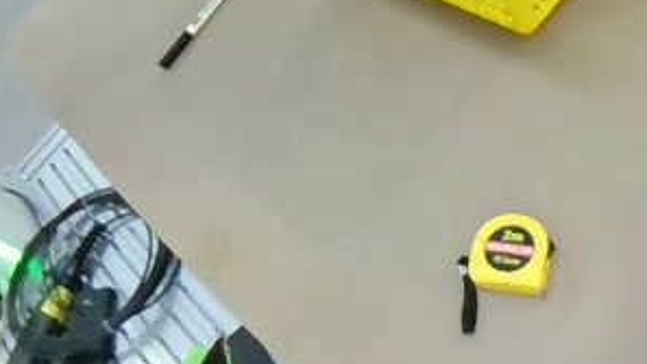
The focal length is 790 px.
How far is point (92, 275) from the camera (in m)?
0.917
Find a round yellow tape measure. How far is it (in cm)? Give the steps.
Pixel: (513, 247)
Edges: (465, 284), (549, 238)
Size in the image = sqrt((549 - 465)^2 + (284 - 238)^2) = 96 px
Physical size ≈ 7.2 cm
Depth = focal length * physical size / size in the image = 790 * 7.2 / 96 = 59.2 cm
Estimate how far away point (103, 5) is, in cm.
98.3
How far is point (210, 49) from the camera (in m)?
0.856
